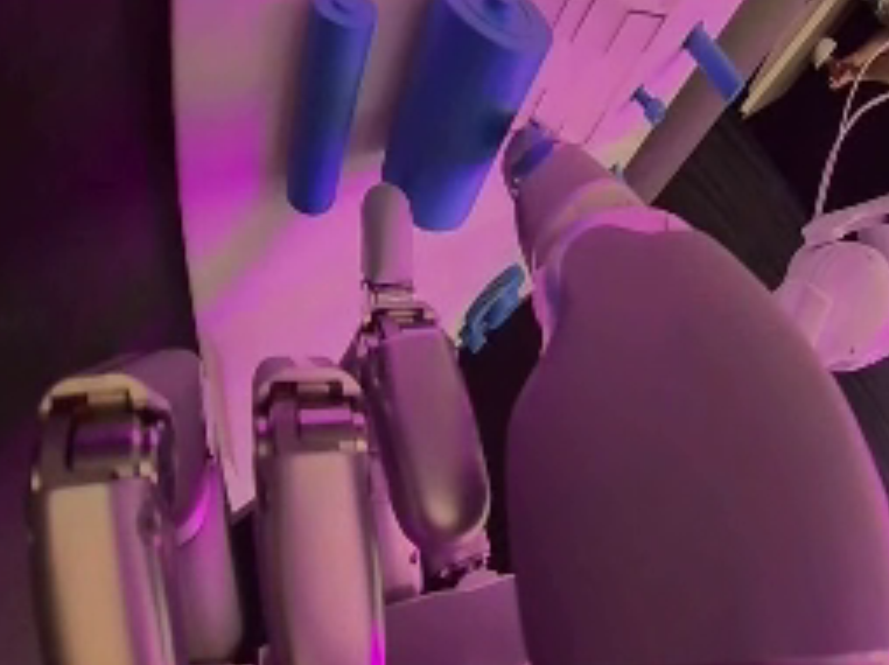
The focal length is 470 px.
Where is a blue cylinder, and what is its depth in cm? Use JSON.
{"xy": [477, 50], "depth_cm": 10.1}
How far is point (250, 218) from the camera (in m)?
0.123
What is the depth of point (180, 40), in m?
0.072
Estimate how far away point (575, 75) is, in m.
0.172
